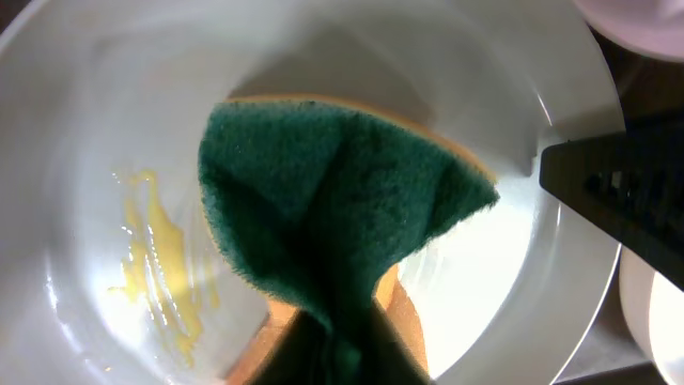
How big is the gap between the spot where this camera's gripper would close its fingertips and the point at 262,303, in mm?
36

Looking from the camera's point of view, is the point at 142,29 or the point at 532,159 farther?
the point at 532,159

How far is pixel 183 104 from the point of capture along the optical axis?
0.311ft

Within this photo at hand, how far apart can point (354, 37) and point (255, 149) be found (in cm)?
4.2

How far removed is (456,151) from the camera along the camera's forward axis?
11.7 cm

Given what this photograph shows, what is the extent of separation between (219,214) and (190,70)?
4.0 centimetres

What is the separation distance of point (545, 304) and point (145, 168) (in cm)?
15.4

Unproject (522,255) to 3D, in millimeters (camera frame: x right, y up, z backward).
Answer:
(71, -24, -136)

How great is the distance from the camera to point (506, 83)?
0.110 metres

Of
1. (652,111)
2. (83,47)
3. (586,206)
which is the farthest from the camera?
(652,111)

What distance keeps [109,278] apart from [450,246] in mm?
113

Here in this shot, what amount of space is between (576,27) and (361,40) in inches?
2.33

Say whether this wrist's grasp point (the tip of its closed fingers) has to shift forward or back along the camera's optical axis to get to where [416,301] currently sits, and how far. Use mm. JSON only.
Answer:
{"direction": "forward", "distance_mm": 38}

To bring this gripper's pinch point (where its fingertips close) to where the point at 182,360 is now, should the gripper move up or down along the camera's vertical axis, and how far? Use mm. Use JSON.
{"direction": "down", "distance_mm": 23}

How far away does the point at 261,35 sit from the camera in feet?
0.305

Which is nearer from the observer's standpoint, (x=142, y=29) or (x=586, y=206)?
(x=142, y=29)

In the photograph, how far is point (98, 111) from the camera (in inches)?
3.57

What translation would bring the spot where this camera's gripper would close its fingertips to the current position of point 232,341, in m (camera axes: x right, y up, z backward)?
(-0.037, -0.018, -0.025)

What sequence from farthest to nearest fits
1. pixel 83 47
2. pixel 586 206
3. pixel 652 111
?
pixel 652 111 > pixel 586 206 > pixel 83 47

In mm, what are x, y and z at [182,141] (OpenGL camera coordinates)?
(-45, 15, -98)

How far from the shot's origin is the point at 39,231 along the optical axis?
0.096 meters

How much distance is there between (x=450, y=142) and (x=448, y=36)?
1.28 inches

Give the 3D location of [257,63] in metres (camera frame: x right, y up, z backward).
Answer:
(-0.023, 0.035, -0.094)

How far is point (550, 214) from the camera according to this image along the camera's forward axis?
131mm

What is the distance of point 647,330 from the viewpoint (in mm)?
141

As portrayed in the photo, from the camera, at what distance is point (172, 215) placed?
0.338 ft
